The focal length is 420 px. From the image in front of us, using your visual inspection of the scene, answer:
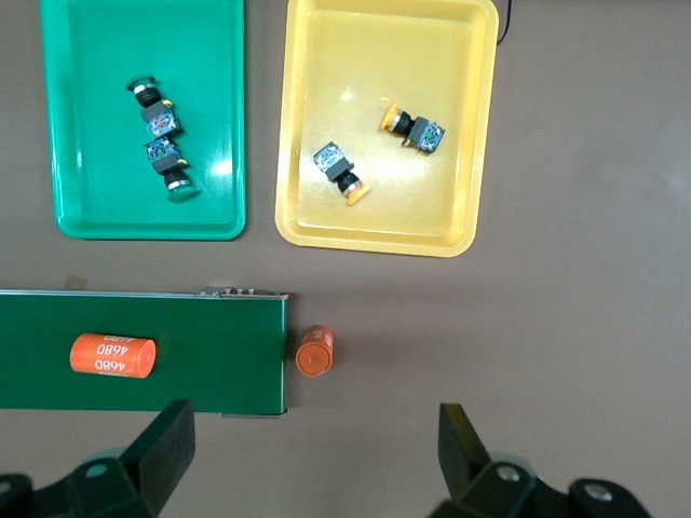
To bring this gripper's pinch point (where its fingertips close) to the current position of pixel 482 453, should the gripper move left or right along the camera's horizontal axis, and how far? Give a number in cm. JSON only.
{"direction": "right", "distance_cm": 4.8}

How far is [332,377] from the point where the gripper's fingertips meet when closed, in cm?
44.9

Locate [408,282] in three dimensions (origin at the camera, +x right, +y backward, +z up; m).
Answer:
(0.084, -0.585, -0.030)

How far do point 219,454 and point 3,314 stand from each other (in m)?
0.338

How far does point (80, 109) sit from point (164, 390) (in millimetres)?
389

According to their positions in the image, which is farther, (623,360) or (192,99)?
(623,360)

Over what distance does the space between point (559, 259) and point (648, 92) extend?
25.2 cm

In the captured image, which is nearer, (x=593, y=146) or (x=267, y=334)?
(x=267, y=334)

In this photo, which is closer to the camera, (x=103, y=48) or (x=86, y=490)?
(x=86, y=490)

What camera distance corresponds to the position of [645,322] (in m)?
0.595

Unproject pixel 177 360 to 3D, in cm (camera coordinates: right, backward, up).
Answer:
(-21.5, -52.3, -12.6)

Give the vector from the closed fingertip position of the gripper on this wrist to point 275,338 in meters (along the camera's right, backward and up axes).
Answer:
(-0.080, -0.361, -0.037)

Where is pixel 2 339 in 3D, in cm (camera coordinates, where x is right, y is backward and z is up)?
(-43.1, -51.6, -9.8)

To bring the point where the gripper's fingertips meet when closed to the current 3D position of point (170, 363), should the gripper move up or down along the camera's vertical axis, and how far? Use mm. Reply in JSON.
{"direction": "down", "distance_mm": 69}

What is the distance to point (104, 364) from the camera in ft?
1.623

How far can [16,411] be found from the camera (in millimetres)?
602

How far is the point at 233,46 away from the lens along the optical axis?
53.3 centimetres

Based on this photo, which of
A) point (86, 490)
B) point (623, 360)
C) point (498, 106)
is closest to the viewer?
point (86, 490)

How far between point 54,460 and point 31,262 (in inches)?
11.56

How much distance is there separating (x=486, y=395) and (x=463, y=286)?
0.166 m

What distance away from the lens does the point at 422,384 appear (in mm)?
603

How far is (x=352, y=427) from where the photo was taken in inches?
23.99

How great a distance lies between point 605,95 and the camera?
0.558m

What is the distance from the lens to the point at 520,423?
24.05 inches

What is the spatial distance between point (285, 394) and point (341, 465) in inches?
6.56

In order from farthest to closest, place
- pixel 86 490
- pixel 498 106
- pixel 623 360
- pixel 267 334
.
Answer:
pixel 623 360 > pixel 498 106 > pixel 267 334 > pixel 86 490

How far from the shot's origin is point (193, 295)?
0.518 metres
